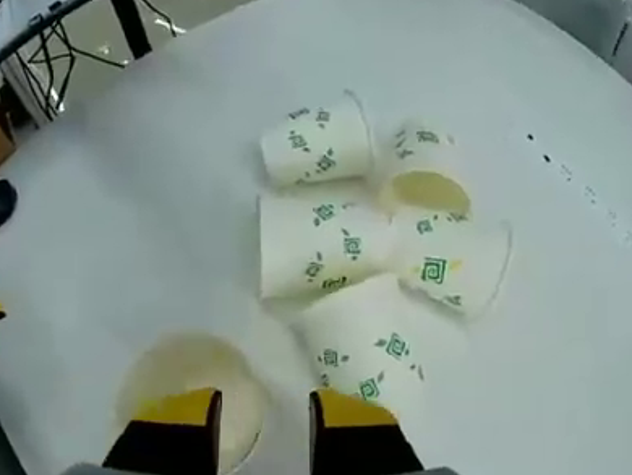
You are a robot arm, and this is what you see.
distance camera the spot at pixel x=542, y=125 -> 36.4 cm
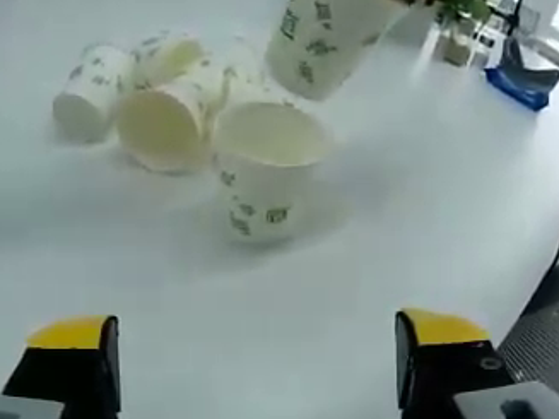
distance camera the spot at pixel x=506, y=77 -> 67.5 cm
